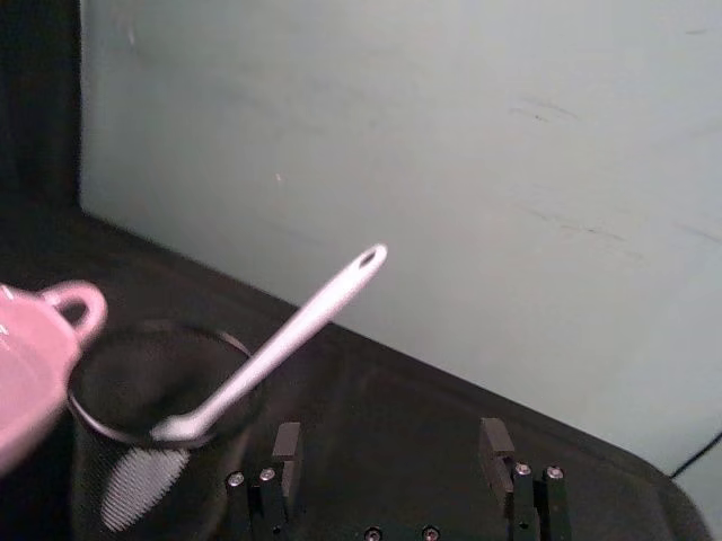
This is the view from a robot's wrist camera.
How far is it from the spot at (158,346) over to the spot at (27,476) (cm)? Approximately 13 centimetres.
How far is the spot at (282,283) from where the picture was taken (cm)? Roughly 86 centimetres from the viewpoint.
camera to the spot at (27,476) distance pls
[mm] Approximately 272 millimetres.
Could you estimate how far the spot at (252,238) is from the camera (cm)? Its depth is about 84 centimetres.
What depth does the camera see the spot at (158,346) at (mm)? 249 millimetres from the camera.
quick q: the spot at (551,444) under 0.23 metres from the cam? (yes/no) no
